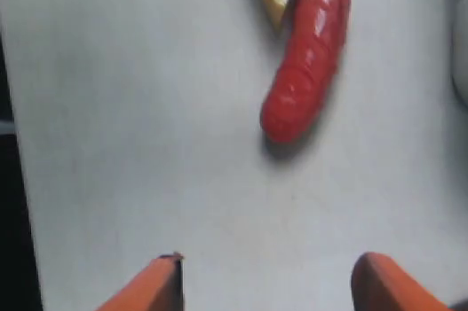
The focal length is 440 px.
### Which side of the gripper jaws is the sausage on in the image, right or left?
right

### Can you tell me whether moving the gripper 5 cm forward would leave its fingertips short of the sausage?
yes

